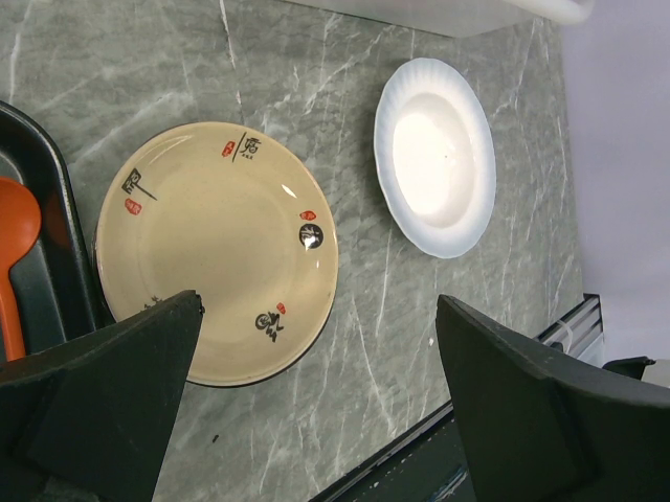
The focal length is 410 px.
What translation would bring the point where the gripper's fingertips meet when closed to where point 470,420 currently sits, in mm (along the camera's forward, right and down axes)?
(-39, 43, 28)

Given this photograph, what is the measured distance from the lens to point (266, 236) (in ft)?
0.897

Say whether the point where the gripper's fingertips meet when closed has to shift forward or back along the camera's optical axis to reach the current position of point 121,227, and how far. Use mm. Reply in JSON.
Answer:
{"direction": "forward", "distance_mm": 59}

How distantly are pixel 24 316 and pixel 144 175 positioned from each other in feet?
0.304

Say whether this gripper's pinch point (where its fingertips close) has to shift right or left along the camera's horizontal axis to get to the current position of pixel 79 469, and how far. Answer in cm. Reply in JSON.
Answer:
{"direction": "left", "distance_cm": 4.4}

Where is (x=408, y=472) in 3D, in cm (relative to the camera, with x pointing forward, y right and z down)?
(39.4, 7.3, 21.2)

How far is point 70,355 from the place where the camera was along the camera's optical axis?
86 millimetres

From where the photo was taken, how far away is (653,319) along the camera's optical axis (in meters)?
0.681

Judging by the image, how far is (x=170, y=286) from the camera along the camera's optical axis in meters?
0.229

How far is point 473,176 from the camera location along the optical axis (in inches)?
16.77

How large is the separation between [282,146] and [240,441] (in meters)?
0.204

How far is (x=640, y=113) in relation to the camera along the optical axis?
0.627 metres

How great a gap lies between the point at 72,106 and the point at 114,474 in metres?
0.206

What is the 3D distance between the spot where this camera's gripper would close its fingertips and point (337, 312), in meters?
0.195

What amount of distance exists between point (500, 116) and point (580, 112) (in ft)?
0.886

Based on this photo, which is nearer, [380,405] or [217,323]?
[217,323]

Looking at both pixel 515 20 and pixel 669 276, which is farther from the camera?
pixel 669 276

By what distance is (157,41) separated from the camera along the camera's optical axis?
25.0 cm

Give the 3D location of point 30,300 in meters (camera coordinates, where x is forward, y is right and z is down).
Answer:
(0.205, -0.153, 0.024)

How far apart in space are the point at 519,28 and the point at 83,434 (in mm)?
665

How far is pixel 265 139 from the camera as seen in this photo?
0.855 feet

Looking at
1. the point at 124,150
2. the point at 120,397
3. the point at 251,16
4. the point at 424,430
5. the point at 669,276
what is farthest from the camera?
the point at 669,276

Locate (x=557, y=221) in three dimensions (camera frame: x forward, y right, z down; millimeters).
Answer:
(629, 347, -50)

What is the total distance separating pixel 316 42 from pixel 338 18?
37mm

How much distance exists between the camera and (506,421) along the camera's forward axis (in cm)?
8.8

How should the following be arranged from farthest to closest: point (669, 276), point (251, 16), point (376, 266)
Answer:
point (669, 276) → point (376, 266) → point (251, 16)

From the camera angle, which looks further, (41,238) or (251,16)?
(251,16)
